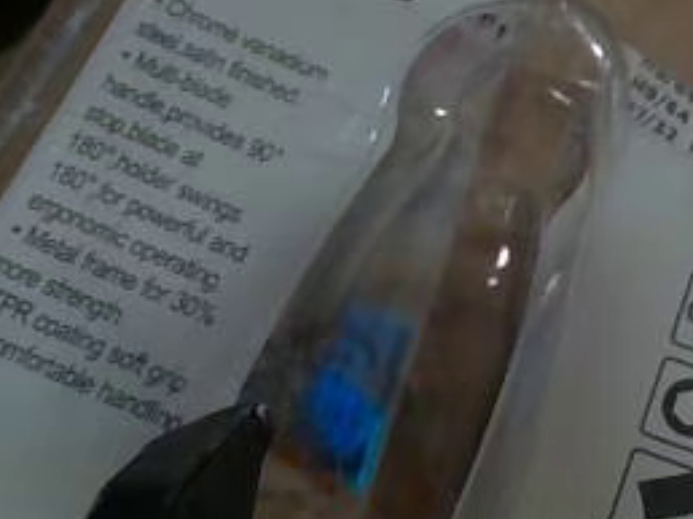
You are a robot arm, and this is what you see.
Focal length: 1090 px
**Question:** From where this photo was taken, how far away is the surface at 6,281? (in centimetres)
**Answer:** 13.7

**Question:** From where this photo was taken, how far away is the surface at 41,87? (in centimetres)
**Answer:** 14.5

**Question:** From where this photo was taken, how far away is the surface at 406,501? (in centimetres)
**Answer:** 12.0

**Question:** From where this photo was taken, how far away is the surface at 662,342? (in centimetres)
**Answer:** 13.2

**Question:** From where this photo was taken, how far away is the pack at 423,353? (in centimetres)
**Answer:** 12.5

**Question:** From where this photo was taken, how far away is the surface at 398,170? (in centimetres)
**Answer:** 13.4

